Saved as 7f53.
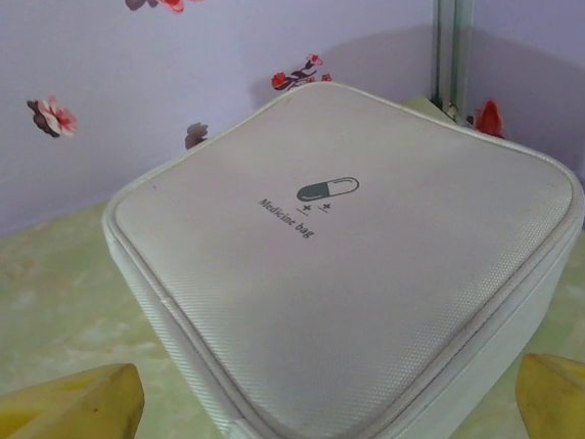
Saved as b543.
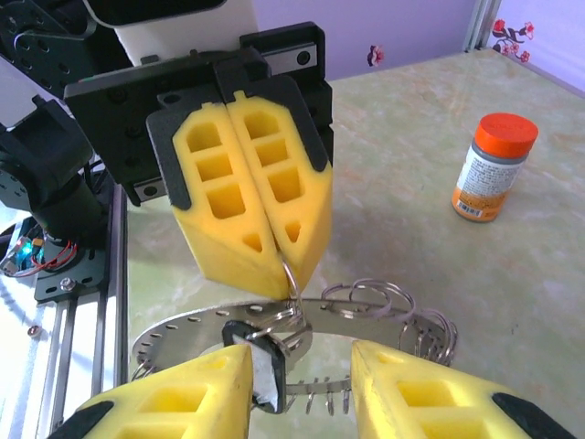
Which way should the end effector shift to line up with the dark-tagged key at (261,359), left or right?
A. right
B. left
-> B. left
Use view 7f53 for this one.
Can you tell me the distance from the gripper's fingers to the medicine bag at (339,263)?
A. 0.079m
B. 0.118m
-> B. 0.118m
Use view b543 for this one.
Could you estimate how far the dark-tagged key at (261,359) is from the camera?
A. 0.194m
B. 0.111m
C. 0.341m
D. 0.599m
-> B. 0.111m
